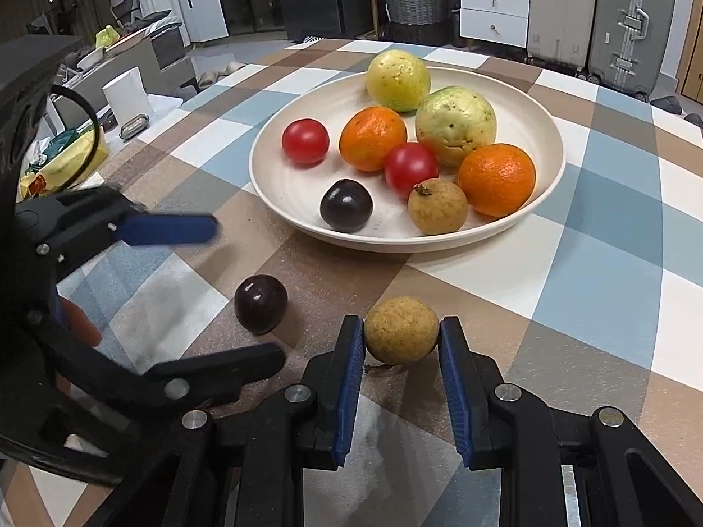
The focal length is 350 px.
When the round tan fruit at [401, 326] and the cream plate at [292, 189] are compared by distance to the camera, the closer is the round tan fruit.
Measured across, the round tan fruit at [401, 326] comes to 2.5cm.
